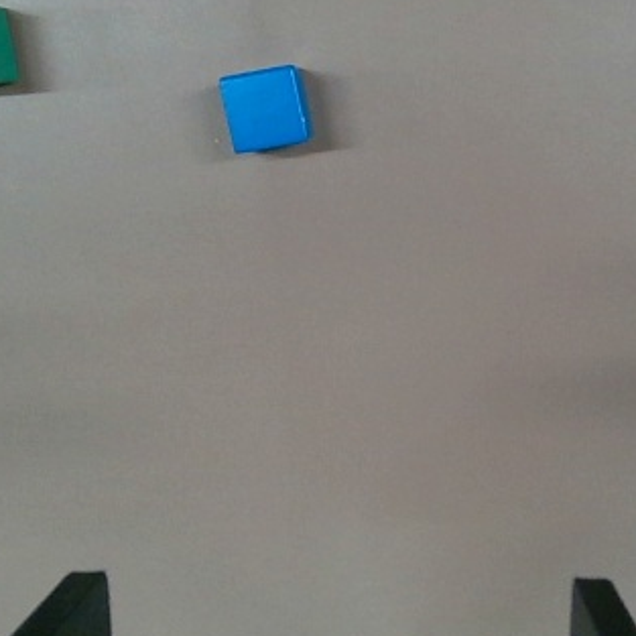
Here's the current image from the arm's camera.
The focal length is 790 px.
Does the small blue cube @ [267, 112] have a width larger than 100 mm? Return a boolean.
False

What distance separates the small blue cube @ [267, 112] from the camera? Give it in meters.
About 0.508 m

